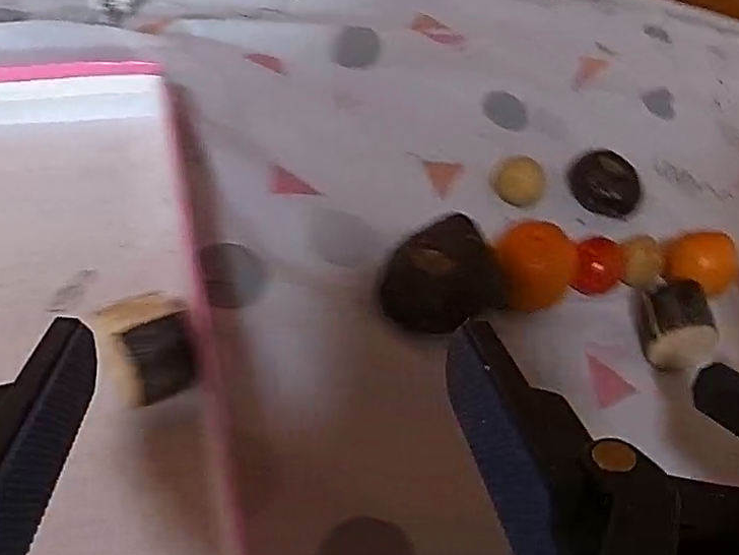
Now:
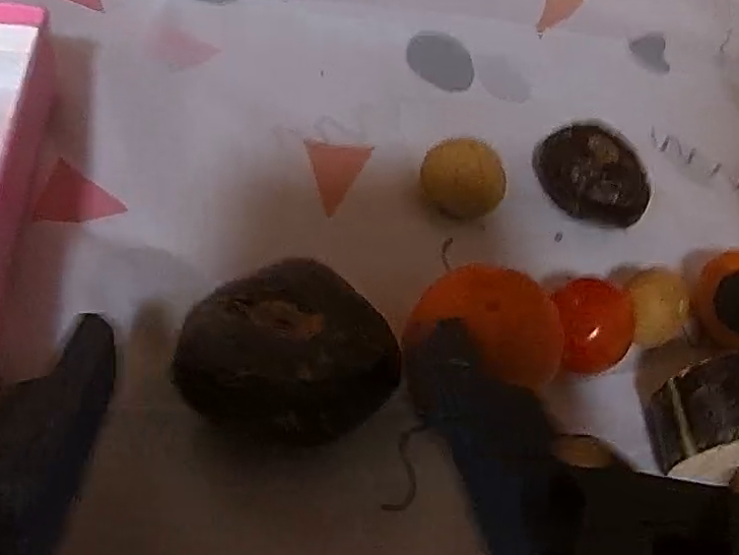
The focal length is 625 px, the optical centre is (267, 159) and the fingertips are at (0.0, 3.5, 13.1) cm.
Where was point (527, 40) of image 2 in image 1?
[565, 95]
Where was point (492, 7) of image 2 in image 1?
[541, 73]
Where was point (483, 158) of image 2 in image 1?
[533, 171]
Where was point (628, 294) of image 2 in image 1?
[624, 246]
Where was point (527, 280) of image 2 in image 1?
[561, 232]
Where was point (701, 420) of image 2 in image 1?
[664, 314]
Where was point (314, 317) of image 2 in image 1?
[449, 261]
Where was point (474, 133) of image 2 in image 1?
[527, 156]
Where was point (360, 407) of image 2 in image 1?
[470, 309]
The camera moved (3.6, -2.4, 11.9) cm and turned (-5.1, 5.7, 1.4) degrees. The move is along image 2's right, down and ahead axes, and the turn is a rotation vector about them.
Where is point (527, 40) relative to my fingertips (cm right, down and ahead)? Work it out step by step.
In image 1: (565, 95)
Lens distortion: too large to triangulate
Depth ≈ 26.9 cm
Right of the camera ≈ 12.1 cm
Down from the camera ≈ -5.5 cm
From the fingertips = (right, down, depth) − fingertips = (12.1, -5.5, 26.9) − (0.0, 3.5, 13.1) = (12.1, -9.0, 13.8) cm
Between the fingers? no
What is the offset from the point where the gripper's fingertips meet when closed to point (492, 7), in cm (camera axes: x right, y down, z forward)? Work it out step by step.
In image 1: (541, 73)
Lens distortion: too large to triangulate
Depth ≈ 26.5 cm
Right of the camera ≈ 10.2 cm
Down from the camera ≈ -6.9 cm
From the fingertips = (right, down, depth) − fingertips = (10.2, -6.9, 26.5) − (0.0, 3.5, 13.1) = (10.2, -10.4, 13.4) cm
Between the fingers? no
